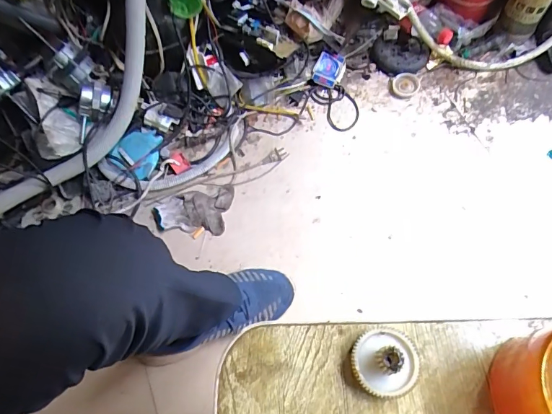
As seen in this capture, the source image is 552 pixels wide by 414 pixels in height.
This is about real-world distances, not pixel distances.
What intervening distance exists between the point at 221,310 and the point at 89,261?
28.4 cm

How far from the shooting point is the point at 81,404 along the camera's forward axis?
0.745m

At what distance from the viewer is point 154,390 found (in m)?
0.715

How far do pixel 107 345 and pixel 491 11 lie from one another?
1.101m

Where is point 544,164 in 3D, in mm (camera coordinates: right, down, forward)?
(584, -93, 878)

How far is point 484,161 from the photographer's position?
2.898 feet

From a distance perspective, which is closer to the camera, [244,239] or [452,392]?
[452,392]

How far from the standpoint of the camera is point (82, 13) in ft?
2.829

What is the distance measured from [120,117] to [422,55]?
29.13 inches

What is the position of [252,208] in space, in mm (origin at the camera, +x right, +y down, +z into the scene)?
(-48, 2, 844)

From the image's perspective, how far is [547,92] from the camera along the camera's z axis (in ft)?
3.106

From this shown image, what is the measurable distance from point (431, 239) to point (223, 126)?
508 millimetres

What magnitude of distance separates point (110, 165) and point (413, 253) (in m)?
0.656

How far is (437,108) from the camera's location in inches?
36.96

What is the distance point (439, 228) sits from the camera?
806mm

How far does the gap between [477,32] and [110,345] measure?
1074 millimetres

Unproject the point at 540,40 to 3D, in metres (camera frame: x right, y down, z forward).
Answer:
(0.641, -0.404, 0.979)

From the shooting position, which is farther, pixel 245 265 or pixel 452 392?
pixel 245 265

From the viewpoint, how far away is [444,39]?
962 millimetres

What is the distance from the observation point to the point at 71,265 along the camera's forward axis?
0.929 ft

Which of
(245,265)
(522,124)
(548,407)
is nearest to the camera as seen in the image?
(548,407)

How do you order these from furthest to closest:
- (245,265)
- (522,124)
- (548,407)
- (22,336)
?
(522,124)
(245,265)
(22,336)
(548,407)

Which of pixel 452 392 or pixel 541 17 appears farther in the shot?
pixel 541 17
